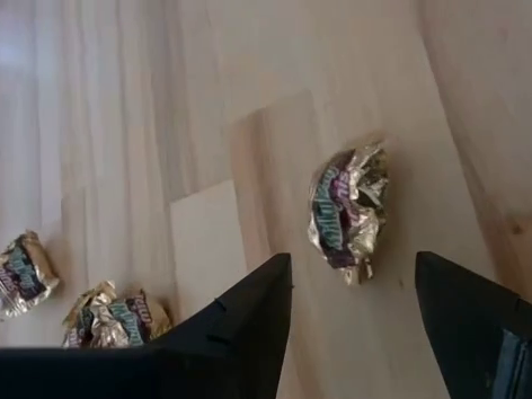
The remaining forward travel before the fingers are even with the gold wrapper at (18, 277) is 8.7 centimetres.
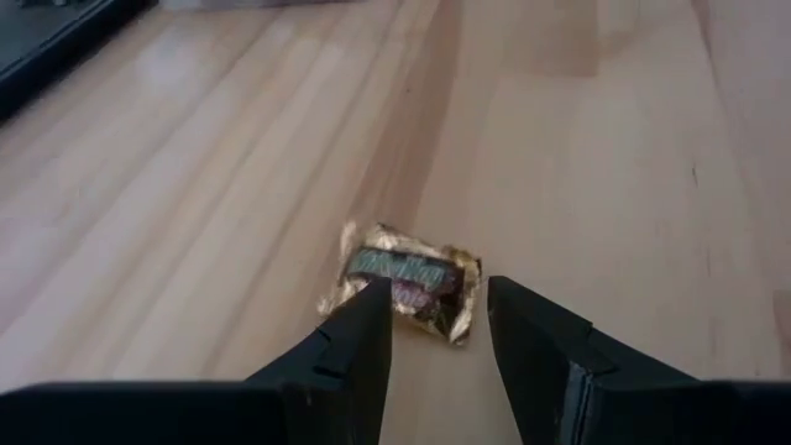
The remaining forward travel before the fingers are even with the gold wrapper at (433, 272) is 1.6 centimetres.
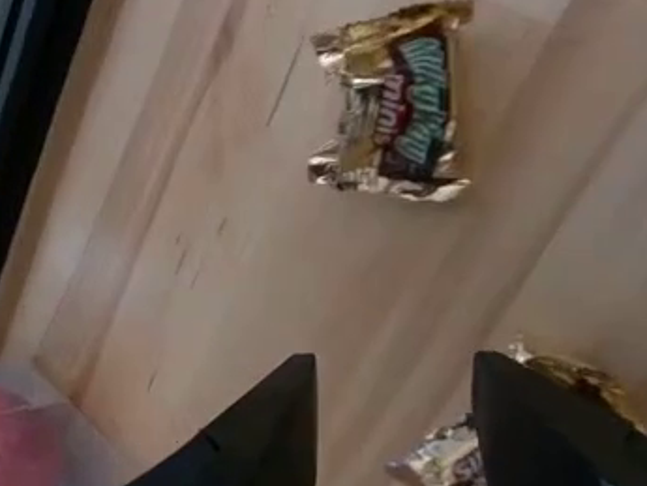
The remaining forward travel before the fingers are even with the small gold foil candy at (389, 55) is 4.8 centimetres.
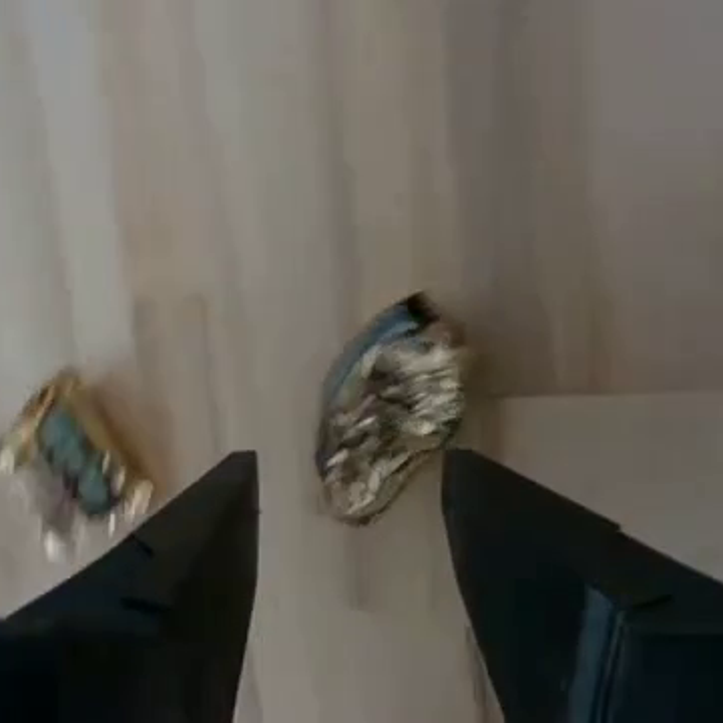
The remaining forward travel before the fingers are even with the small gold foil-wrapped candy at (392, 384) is 2.7 centimetres.
